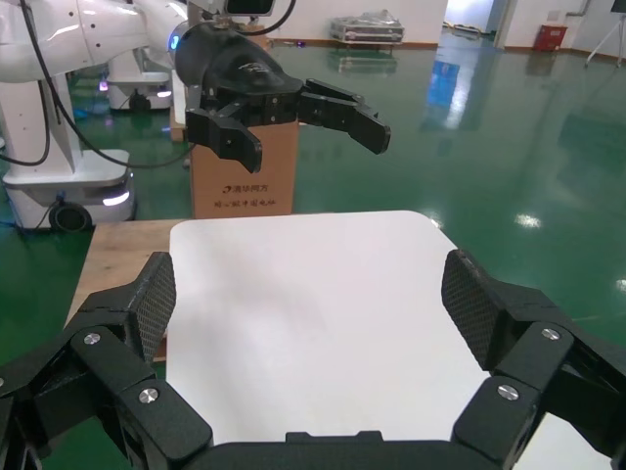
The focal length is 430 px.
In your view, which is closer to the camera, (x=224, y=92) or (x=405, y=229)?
(x=224, y=92)

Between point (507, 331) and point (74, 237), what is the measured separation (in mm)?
2575

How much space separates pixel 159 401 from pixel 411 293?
2.366ft

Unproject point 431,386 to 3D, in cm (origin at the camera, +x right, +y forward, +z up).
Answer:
(16.4, 60.2, -21.1)

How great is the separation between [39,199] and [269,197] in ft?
4.417

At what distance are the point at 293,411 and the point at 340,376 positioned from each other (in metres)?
0.089

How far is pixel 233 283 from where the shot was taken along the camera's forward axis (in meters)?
0.778

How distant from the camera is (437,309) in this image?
0.733 meters

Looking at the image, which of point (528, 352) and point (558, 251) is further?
point (558, 251)

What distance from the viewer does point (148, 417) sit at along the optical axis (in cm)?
7.4

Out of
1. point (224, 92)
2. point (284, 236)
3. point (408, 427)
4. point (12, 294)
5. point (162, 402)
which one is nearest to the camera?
point (162, 402)

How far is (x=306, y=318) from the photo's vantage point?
70.6 centimetres

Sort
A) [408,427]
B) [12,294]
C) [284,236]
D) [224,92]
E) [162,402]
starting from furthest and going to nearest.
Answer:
[12,294] > [284,236] > [408,427] > [224,92] > [162,402]

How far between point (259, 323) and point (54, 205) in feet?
6.789

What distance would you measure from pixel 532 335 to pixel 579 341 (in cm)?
1.1

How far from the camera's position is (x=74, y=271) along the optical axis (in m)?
2.037

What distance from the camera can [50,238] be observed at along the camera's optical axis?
2.267m

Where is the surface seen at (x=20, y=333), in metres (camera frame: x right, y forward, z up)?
(-1.226, 1.690, -0.412)

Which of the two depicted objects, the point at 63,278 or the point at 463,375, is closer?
the point at 463,375

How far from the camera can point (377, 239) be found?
2.979ft

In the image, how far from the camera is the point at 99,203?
2.306 m

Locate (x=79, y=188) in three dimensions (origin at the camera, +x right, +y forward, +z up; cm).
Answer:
(-129.4, 227.8, 25.8)

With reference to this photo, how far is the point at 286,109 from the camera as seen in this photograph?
0.370m
